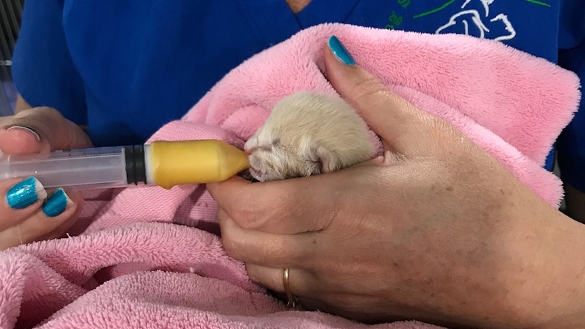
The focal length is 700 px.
Which is nearer to the camera, would you say: the surface at [51, 17] or the surface at [40, 201]? Answer: surface at [40, 201]
What's the camera's distance to the gold ring? (in cm) Answer: 31.4
What depth does the camera see the surface at [172, 70] at? (in cm) Answer: 35.9
Compute the depth of the surface at [154, 235] in camera coordinates. (in cm) Answer: 30.8
I need the actual distance from the surface at [154, 235] to the gold ring at [288, 289], not the on-screen one. (in cm) Answer: 6.4
